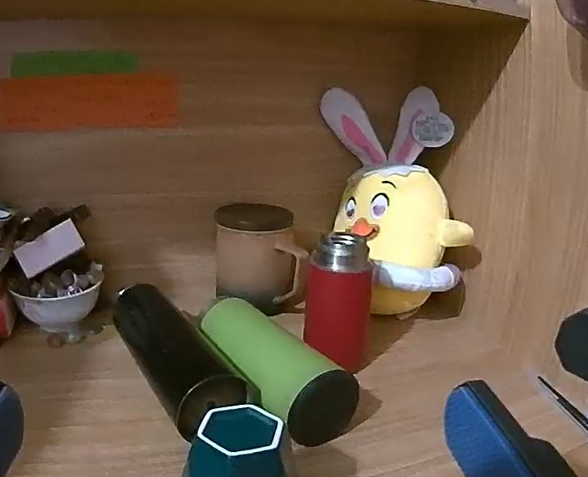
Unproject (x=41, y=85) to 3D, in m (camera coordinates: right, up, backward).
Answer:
(-0.279, 0.175, -0.504)

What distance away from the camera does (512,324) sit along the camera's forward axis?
1.717ft

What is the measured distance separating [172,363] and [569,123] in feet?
1.369

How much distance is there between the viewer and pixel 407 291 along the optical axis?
53.5 cm

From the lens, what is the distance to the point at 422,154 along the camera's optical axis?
66.8cm

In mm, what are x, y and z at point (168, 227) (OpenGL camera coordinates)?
(-153, 13, -608)

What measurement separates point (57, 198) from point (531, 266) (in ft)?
1.745

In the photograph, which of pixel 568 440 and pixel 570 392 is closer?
pixel 568 440

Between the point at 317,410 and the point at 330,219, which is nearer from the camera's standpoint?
the point at 317,410

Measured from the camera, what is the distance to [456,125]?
0.597 m

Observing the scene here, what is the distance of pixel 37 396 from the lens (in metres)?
0.391

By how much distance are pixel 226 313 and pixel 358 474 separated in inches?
7.65

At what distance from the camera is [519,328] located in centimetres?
51.4

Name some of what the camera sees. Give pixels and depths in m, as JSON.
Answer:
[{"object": "flask", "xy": [337, 313], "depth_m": 0.452}, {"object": "lidded mug", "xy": [254, 249], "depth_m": 0.557}, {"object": "plush chick", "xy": [398, 236], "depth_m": 0.551}]

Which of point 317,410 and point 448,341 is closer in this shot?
point 317,410

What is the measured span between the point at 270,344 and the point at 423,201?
0.849ft

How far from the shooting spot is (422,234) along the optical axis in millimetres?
551

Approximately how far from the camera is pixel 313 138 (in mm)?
646
